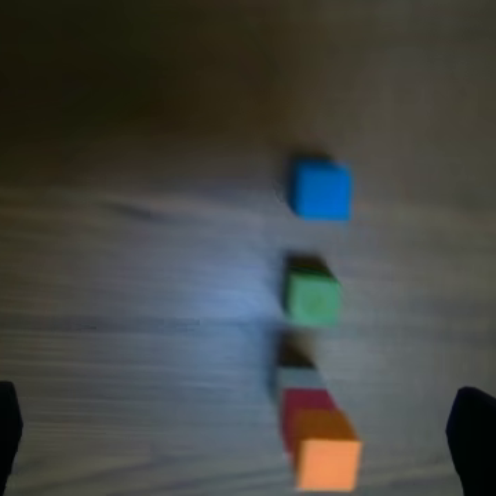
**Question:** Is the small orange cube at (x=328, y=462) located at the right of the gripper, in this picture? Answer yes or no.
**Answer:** Yes.

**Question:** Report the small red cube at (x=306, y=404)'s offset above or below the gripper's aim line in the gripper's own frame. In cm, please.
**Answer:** Down by 9.8 centimeters.

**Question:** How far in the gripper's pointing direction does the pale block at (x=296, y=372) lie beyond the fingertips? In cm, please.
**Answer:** 13.7 centimeters.

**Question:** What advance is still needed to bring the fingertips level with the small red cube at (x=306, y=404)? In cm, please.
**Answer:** 10.0 centimeters.

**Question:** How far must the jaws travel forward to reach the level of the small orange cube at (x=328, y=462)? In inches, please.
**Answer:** 2.7 inches.

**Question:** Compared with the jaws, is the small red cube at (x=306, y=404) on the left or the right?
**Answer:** Right.

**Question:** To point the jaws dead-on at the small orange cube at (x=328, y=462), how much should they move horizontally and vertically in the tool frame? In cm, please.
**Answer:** Right by 4.0 centimeters; down by 10.0 centimeters.

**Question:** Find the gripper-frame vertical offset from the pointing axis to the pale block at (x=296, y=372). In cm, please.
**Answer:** Down by 11.1 centimeters.

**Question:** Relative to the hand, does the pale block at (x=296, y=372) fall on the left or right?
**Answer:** Right.

